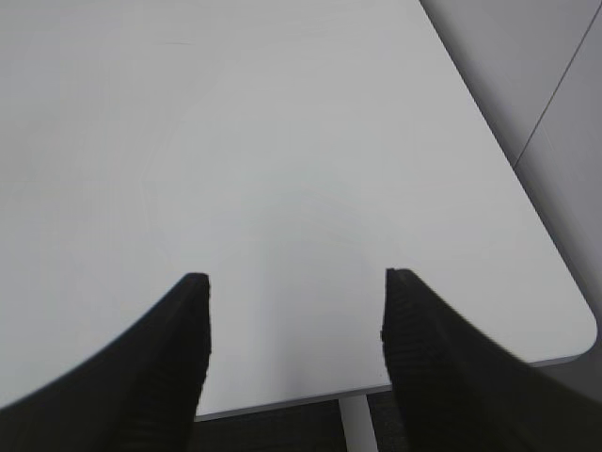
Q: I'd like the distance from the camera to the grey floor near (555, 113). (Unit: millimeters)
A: About 415 millimeters.
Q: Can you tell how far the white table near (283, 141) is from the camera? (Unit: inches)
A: About 18.8 inches.
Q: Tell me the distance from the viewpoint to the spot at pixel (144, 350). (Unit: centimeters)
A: About 8.2 centimeters.
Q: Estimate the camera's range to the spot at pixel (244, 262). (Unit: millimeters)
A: About 396 millimeters.
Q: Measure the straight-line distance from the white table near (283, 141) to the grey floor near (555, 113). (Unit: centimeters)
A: About 25.3 centimeters.
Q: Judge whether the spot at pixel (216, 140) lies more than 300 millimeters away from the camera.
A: Yes.
